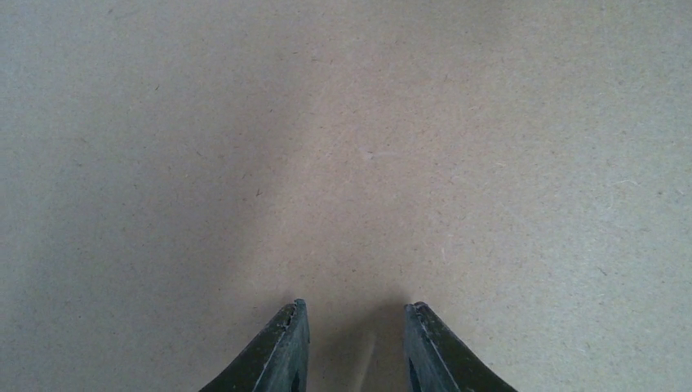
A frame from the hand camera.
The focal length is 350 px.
Estimate how far from the lens the point at (563, 279) is. 10.5 cm
Estimate how far from the lens the point at (134, 135) is. 12.1 cm
Estimate how far from the lens the point at (513, 307) is. 10.5 cm
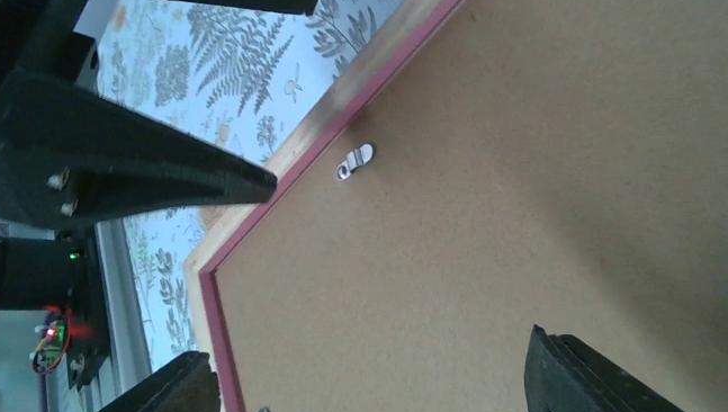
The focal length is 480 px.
Estimate how far from the lens the point at (365, 106) is. 20.7 cm
Estimate how far from the lens the point at (648, 166) is. 13.2 cm
Estimate how far from the lens the point at (662, 37) is. 13.4 cm
